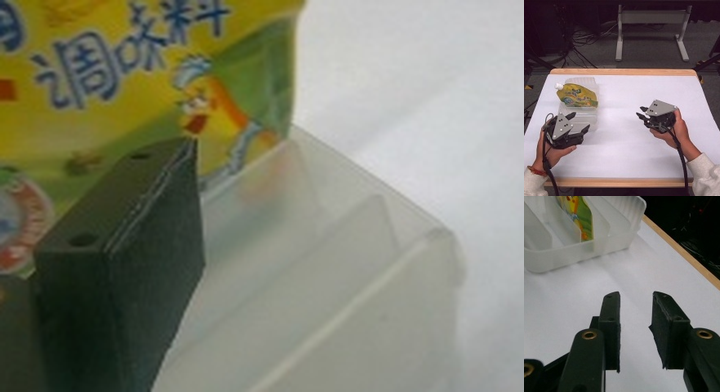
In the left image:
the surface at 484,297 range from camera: 0.224 m.
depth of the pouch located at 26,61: 0.156 m.
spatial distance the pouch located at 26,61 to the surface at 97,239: 0.094 m.
